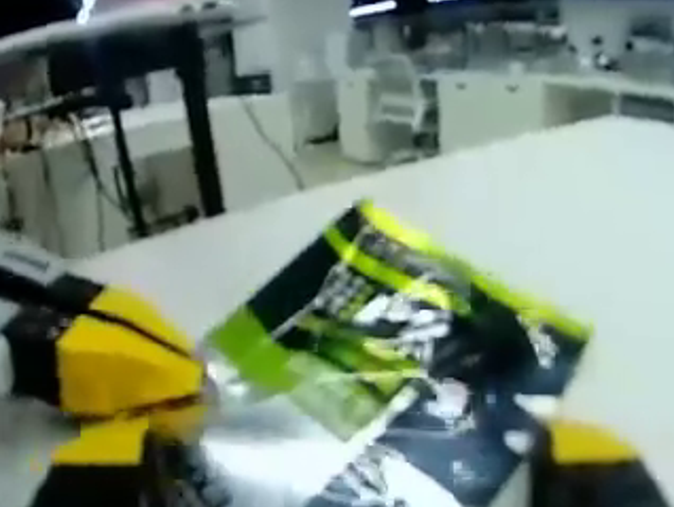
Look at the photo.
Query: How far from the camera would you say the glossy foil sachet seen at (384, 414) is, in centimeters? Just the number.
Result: 13.1
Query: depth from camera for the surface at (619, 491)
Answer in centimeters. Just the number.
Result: 6.2
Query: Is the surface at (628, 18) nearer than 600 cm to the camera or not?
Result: yep
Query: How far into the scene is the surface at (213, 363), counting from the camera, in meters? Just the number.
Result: 0.161
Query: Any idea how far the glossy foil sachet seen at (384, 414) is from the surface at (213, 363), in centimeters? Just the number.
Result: 6.9
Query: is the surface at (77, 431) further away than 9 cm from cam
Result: yep
